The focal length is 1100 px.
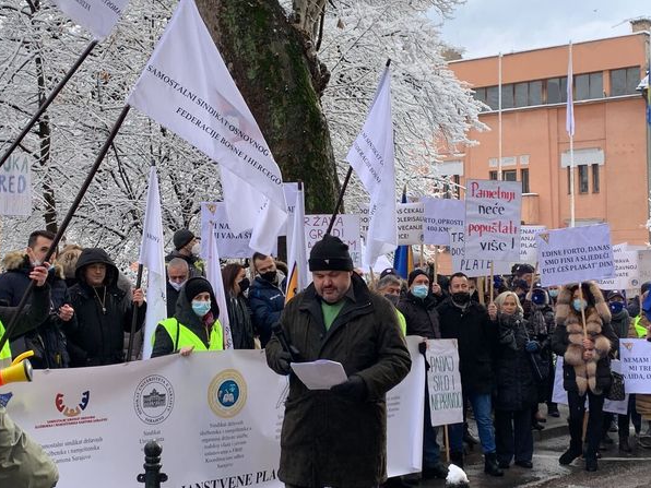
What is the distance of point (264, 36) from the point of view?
12.0 meters

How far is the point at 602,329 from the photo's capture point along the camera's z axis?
464 inches

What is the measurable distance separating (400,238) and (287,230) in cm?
417

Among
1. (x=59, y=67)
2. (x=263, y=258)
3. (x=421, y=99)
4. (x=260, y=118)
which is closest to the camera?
(x=263, y=258)

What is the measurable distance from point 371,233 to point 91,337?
3063mm

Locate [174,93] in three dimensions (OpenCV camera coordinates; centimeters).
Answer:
(-102, -102, 740)

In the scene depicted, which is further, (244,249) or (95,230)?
(95,230)

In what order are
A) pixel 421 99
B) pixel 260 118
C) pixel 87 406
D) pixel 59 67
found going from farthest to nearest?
pixel 421 99
pixel 59 67
pixel 260 118
pixel 87 406

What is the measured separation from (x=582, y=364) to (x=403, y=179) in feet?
37.6

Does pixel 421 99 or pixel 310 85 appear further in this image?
pixel 421 99

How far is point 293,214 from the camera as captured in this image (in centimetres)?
1023

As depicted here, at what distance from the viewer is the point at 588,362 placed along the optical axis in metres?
11.6

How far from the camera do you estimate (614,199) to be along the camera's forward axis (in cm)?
5714

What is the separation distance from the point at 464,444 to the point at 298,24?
18.4ft

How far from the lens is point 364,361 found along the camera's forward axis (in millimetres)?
6411

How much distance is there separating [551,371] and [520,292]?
122cm

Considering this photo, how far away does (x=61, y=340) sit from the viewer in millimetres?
8264

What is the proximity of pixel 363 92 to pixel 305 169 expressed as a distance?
32.3 feet

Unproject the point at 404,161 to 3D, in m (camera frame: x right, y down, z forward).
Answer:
(1.67, -1.75, 23.16)

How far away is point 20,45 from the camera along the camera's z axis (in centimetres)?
1727

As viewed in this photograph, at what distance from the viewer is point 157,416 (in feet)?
25.6

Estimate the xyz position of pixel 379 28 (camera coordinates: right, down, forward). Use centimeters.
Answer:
(103, -412, 2104)

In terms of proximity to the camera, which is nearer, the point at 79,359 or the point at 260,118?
the point at 79,359
